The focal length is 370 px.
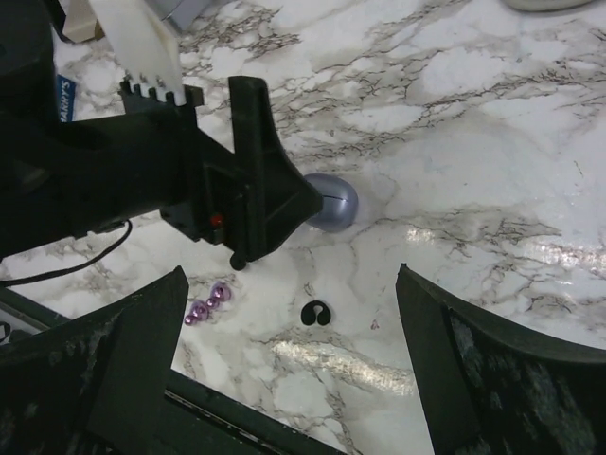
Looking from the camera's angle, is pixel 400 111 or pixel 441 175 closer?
pixel 441 175

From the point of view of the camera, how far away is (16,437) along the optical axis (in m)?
0.064

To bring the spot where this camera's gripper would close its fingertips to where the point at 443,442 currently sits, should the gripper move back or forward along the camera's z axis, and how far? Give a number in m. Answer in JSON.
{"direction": "back", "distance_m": 0.048}

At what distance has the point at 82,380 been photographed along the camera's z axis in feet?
0.260

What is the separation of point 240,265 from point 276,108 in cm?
17.1

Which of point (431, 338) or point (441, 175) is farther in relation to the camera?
point (441, 175)

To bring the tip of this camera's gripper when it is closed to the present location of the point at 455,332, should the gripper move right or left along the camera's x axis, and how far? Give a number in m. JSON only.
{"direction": "right", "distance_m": 0.044}

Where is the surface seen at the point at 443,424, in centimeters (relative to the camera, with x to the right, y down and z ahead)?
(3.8, 5.3, 10.1)

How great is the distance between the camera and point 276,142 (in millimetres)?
206

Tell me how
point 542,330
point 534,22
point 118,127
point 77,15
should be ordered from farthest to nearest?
point 77,15
point 534,22
point 542,330
point 118,127

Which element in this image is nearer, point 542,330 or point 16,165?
point 16,165

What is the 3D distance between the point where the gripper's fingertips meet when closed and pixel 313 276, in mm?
198

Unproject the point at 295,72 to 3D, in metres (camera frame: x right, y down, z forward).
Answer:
(-0.010, -0.166, 0.393)

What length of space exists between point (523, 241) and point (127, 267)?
0.432 meters

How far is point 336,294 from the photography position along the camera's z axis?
0.332 metres

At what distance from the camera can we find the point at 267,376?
351 mm

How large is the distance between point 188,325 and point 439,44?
372 mm

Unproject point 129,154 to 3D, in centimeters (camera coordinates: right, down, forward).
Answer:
(-8.9, -3.7, 18.6)

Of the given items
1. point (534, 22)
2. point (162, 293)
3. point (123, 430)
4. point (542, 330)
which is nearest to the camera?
point (123, 430)

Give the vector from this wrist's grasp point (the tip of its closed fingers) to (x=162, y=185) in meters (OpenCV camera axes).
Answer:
(-0.072, -0.044, 0.053)

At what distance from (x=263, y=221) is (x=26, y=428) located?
0.156 meters

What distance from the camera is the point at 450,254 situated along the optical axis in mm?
294

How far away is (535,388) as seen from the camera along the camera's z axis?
0.061 m

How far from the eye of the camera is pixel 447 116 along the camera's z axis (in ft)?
1.024

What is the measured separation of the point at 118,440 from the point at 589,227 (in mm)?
298

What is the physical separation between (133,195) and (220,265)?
213mm

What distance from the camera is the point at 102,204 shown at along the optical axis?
0.183m
